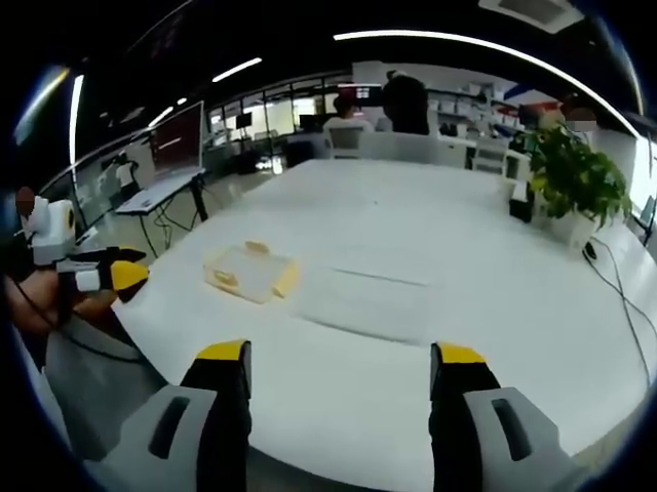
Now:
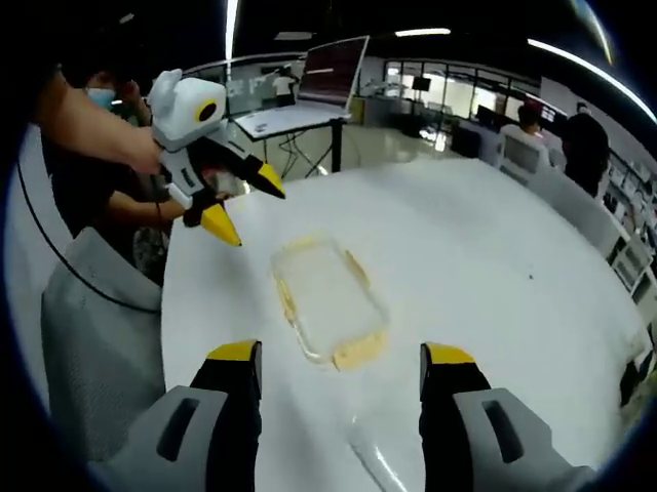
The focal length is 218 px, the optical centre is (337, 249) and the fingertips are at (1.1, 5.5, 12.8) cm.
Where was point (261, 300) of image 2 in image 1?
[210, 298]
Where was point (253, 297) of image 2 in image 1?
[203, 301]
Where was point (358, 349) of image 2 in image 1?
[284, 280]
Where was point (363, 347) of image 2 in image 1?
[286, 278]
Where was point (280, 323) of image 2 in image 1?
[230, 299]
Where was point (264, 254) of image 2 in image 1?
[194, 276]
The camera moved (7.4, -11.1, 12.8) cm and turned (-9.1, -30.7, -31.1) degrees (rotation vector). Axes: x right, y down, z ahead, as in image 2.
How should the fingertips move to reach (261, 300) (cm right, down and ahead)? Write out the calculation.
In image 1: (210, 298)
Lens distortion: too large to triangulate
Estimated depth ≈ 26.3 cm
Right of the camera ≈ -9.9 cm
Down from the camera ≈ 6.7 cm
Offset = (right, down, depth) - fingertips = (-9.9, 6.7, 26.3) - (1.1, 5.5, 12.8) = (-11.0, 1.2, 13.5) cm
Between the fingers? no
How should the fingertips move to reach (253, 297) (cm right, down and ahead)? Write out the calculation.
In image 1: (203, 301)
Lens distortion: too large to triangulate
Estimated depth ≈ 26.6 cm
Right of the camera ≈ -11.2 cm
Down from the camera ≈ 6.4 cm
Offset = (right, down, depth) - fingertips = (-11.2, 6.4, 26.6) - (1.1, 5.5, 12.8) = (-12.3, 0.9, 13.8) cm
Between the fingers? no
